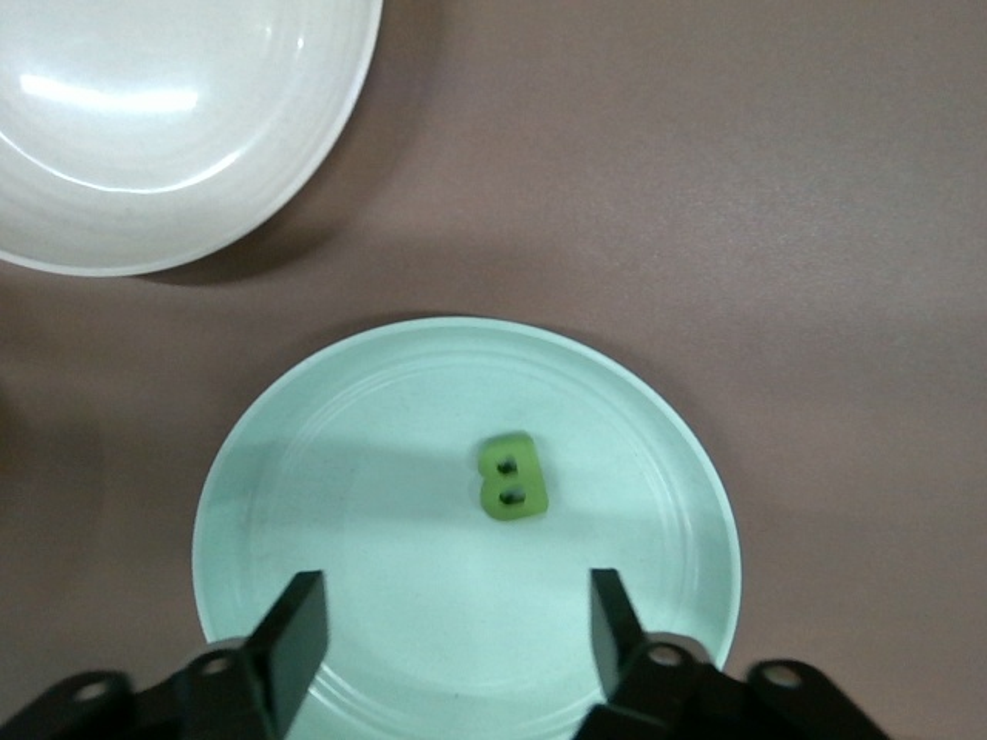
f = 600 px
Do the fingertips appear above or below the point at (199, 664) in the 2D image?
above

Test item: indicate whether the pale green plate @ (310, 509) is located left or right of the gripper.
left

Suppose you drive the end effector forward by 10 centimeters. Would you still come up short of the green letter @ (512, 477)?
no

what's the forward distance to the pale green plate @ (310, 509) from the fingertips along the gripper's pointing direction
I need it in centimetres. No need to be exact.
around 7 centimeters

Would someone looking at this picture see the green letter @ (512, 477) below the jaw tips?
no

